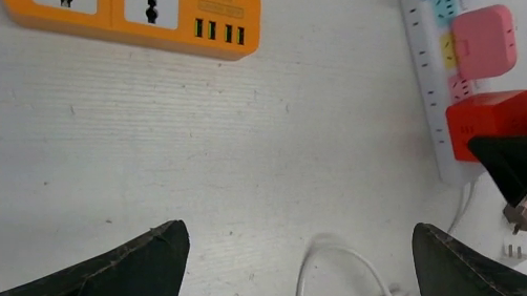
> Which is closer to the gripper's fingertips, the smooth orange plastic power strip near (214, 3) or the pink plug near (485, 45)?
smooth orange plastic power strip
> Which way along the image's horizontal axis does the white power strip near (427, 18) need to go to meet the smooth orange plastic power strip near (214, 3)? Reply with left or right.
left
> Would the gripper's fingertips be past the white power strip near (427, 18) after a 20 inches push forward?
yes
